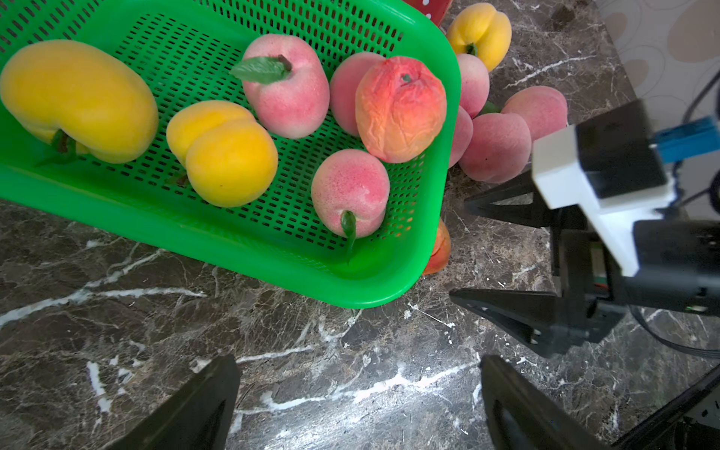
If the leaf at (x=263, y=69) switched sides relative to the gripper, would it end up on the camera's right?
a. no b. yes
b

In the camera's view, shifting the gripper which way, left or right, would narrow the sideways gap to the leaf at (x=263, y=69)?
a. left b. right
a

